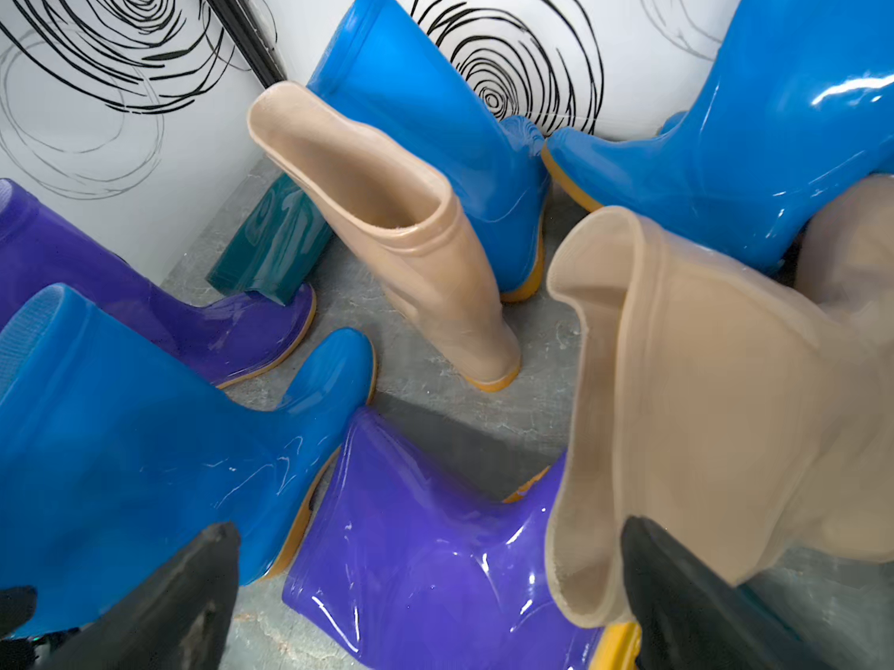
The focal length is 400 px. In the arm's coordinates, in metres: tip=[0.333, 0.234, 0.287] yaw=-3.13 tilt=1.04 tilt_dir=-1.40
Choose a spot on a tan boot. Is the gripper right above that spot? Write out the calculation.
Tan boot: at (736, 390)
Spot straight below the gripper: (509, 565)
Gap right in the picture ≈ 0.111 m
Gap up in the picture ≈ 0.058 m
Picture right, in the arm's axes = (cos(yaw), sin(yaw)) = (cos(-3.13), sin(-3.13)) = (-1.000, -0.012)
Picture up, in the arm's axes = (-sin(yaw), cos(yaw)) = (0.012, -1.000)
Move = gap right * picture right + gap up * picture up = 0.111 * (-1.000, -0.012) + 0.058 * (0.012, -1.000) = (-0.110, -0.059) m
New position = tip + move = (0.333, 0.234) + (-0.110, -0.059) = (0.223, 0.175) m
Distance to move = sqrt((-0.110)^2 + (-0.059)^2) = 0.125 m
Lined up (within 0.02 m)? 0.125 >= 0.02, so no
